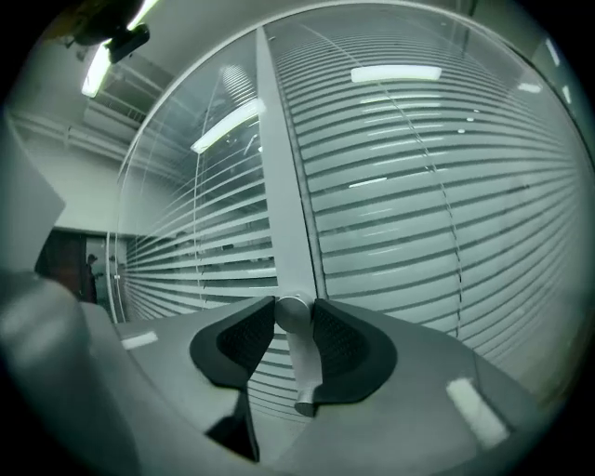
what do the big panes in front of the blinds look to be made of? Clear glass
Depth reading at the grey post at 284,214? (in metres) approx. 0.135m
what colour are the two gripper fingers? Black
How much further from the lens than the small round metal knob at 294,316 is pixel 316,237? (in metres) approx. 0.028m
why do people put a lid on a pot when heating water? A lid traps heat and steam, so the water boils faster and uses less energy.
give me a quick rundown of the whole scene A gripper is held up close to a metal handle on a glass partition or door, seen through a wide fisheye lens. Horizontal blinds hang behind the glass, and bright ceiling lights show up overhead and as reflections. The whole image has a greenish-grey tint.
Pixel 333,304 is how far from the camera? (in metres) approx. 0.097m
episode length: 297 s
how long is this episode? The episode is 297 seconds long.
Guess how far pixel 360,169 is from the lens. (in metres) approx. 0.125m
